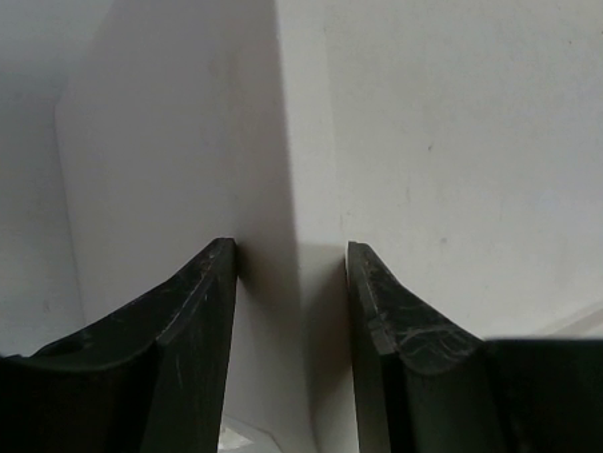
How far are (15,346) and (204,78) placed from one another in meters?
0.245

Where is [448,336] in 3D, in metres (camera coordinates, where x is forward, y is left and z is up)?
(0.081, -0.023, -0.017)

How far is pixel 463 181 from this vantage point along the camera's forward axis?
0.204 meters

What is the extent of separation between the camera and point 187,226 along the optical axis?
175mm

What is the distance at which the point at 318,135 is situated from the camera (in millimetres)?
127

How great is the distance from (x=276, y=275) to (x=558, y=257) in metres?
0.155

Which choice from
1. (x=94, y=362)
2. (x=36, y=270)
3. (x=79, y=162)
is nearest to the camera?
(x=94, y=362)

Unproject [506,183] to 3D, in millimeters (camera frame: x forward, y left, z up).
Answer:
(218, -86, 18)

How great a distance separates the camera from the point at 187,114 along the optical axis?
0.531ft

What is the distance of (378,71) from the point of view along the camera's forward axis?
18.6 centimetres

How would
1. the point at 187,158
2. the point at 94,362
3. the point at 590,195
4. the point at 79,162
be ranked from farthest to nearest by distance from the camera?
the point at 79,162 → the point at 590,195 → the point at 187,158 → the point at 94,362

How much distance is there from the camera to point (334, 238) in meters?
0.131

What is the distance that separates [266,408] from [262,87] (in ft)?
0.287

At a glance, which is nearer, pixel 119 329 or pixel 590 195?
pixel 119 329

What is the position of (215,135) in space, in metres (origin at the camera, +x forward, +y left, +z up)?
(0.149, 0.025, 0.026)

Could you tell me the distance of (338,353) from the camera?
13.3 centimetres

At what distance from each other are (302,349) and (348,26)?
114mm

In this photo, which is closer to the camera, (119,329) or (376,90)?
(119,329)

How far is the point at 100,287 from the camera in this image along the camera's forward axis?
286mm

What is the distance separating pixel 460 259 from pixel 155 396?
149 millimetres

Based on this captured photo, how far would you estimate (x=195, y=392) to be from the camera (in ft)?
0.324

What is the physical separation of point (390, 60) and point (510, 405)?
0.561 ft

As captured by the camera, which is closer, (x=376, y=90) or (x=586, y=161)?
(x=376, y=90)
